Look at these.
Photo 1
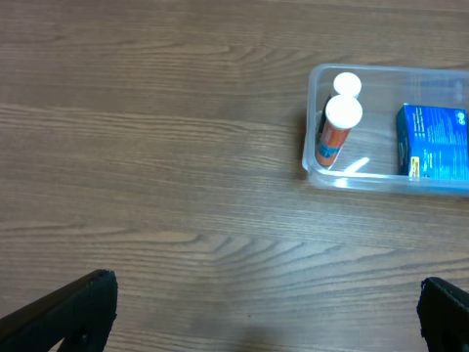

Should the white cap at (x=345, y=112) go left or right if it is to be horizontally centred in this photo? left
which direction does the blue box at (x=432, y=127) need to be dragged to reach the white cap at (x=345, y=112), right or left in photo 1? left
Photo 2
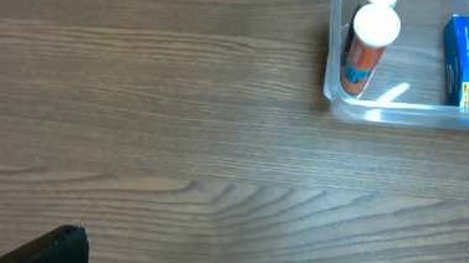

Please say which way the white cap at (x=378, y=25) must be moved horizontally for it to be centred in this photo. left
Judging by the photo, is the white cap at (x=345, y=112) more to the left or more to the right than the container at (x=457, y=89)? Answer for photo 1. left
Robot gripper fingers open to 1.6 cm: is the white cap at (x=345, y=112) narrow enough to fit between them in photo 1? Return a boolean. false
